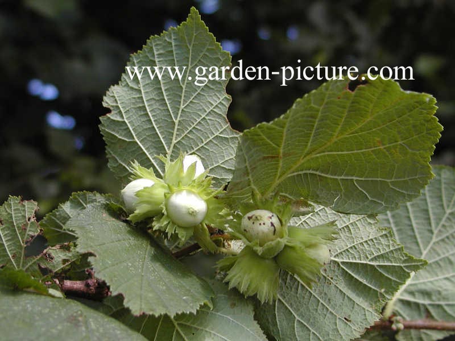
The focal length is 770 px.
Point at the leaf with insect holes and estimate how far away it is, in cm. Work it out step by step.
Location: (343, 148)
Edges: (236, 168), (441, 129)
Size in the image = √((441 − 236)² + (168 − 129)²) = 209 px
Real size ≈ 7.5 cm
Depth = focal length × real size ÷ size in the image = 770 × 7.5 ÷ 209 = 27.6 cm
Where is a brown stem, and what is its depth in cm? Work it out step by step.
Location: (85, 288)
Edges: (55, 282), (108, 291)
Size in the image = √((108 − 55)² + (291 − 282)²) = 54 px
Real size ≈ 2.0 cm
Depth = focal length × real size ÷ size in the image = 770 × 2.0 ÷ 54 = 28.5 cm
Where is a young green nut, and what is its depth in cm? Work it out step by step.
Location: (186, 208)
Edges: (165, 201), (205, 214)
Size in the image = √((205 − 165)² + (214 − 201)²) = 42 px
Real size ≈ 1.5 cm
Depth = focal length × real size ÷ size in the image = 770 × 1.5 ÷ 42 = 27.5 cm
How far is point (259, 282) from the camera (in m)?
0.279
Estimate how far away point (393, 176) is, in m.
0.282
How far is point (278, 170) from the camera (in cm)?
28.6
